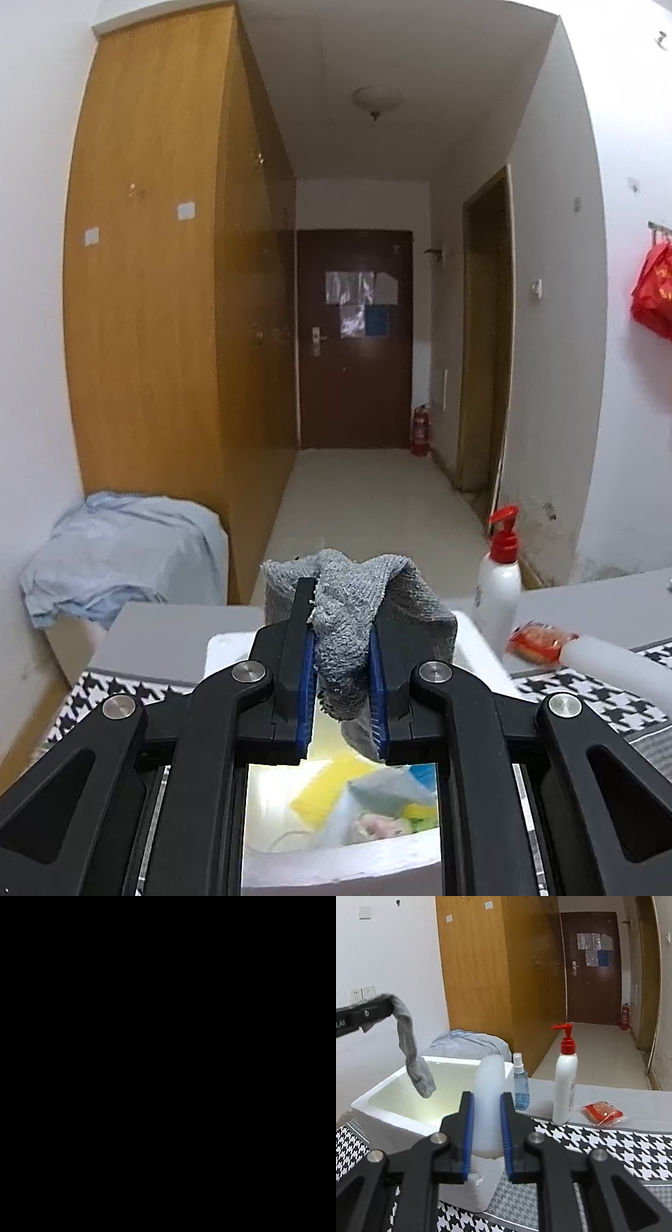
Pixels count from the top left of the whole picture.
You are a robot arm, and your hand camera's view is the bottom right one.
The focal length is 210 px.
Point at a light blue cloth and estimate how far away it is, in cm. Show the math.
Location: (466, 1040)
Edge pixels: (430, 1043), (509, 1047)
Span in pixels = √((509 - 430)² + (1047 - 1043)²) = 79 px
Actual span ≈ 61.7 cm
Depth = focal length × actual span / span in pixels = 210 × 61.7 / 79 = 164.0 cm
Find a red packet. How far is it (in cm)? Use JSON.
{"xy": [602, 1112], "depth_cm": 36.0}
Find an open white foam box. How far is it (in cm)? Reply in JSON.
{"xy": [390, 1085], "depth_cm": 28.5}
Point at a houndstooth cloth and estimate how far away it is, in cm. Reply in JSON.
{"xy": [623, 1149], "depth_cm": 28.1}
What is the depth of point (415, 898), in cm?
125.1
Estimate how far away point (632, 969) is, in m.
2.586
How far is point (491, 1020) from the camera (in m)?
1.590
